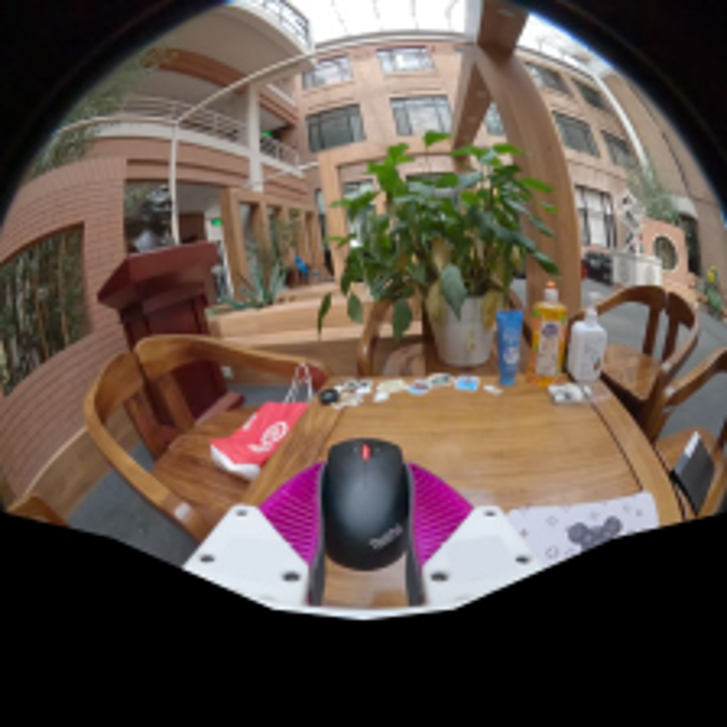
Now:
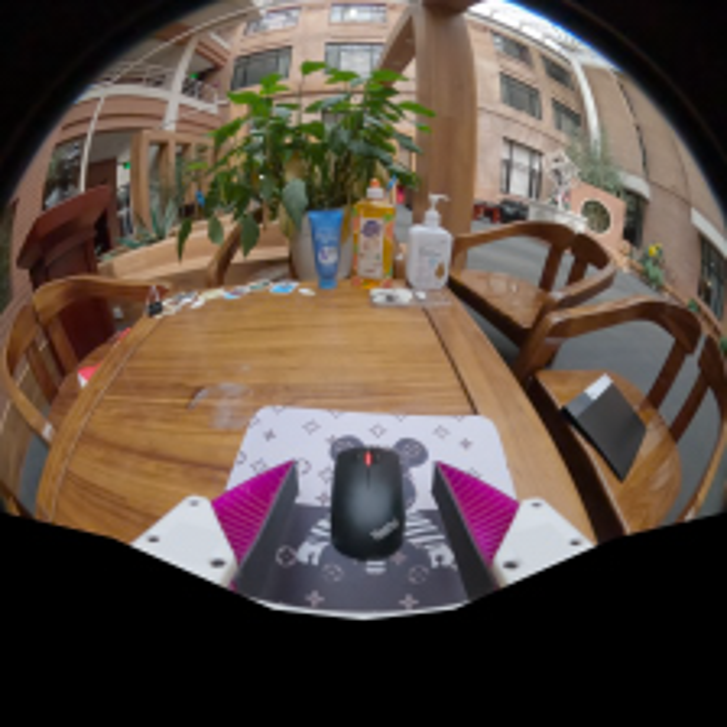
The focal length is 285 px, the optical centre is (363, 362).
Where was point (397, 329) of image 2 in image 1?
[581, 426]
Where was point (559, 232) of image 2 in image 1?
[655, 294]
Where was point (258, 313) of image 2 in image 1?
[456, 412]
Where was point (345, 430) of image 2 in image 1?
[575, 519]
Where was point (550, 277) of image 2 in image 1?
[651, 341]
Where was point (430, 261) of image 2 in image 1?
[590, 357]
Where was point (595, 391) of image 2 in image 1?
[690, 449]
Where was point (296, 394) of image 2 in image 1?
[531, 495]
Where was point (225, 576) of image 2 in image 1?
on the gripper
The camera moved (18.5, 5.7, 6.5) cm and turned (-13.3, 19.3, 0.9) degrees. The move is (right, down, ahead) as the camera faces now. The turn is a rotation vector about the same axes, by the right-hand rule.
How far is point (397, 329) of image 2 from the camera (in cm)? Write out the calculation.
In image 1: (581, 426)
Lens distortion: too large to triangulate
Estimated depth: about 44.0 cm
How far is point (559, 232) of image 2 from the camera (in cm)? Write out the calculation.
In image 1: (655, 294)
Lens distortion: too large to triangulate
Estimated depth: about 100.7 cm
